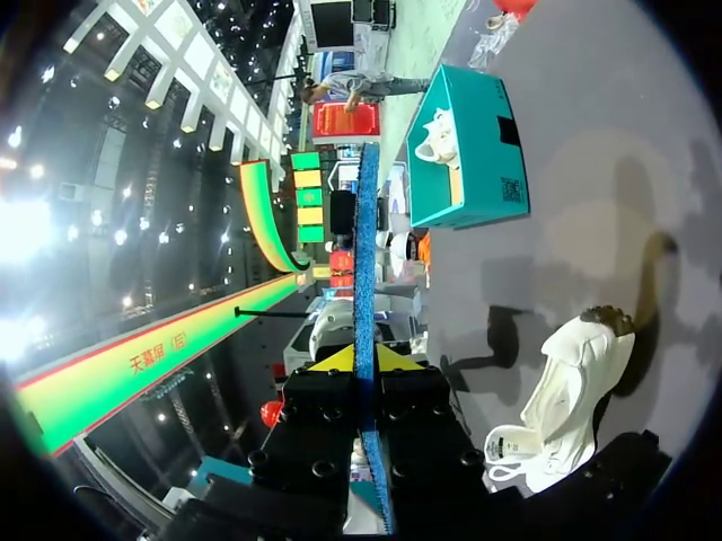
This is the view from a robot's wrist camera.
[request] I'm trying to tell which is farther from the camera, the point at (315,285) or the point at (417,295).
a. the point at (315,285)
b. the point at (417,295)
[reply] a
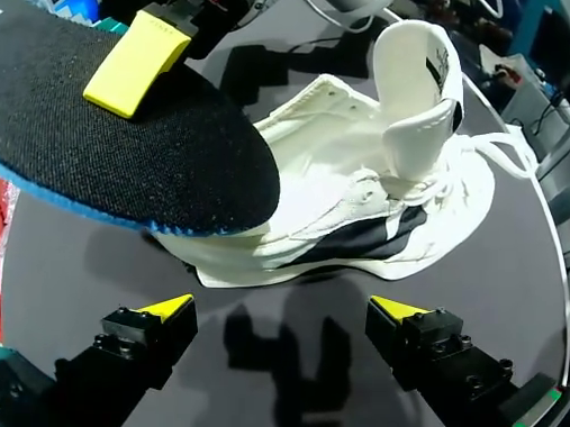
[request] I'm trying to tell which is farther from the camera, the point at (318,72) or the point at (171,381).
a. the point at (171,381)
b. the point at (318,72)
[reply] b
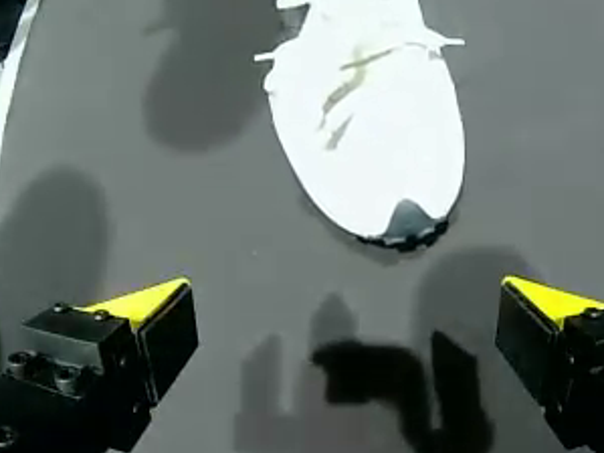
[request] I'm trying to tell which is farther from the camera, the point at (514,445) or the point at (225,413).
a. the point at (514,445)
b. the point at (225,413)
[reply] b
